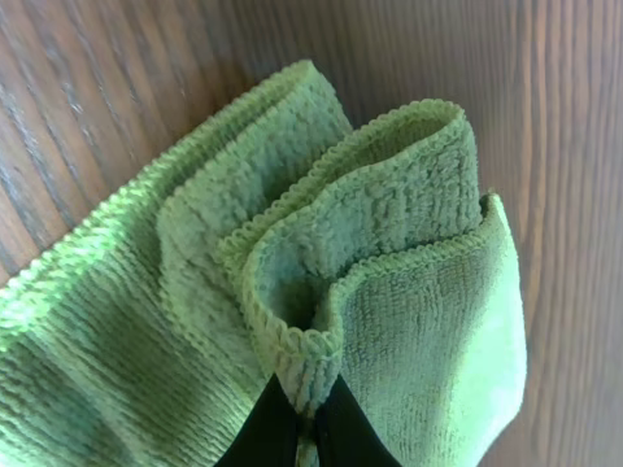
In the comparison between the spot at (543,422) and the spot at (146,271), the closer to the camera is the spot at (146,271).
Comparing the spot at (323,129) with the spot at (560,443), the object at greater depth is the spot at (560,443).
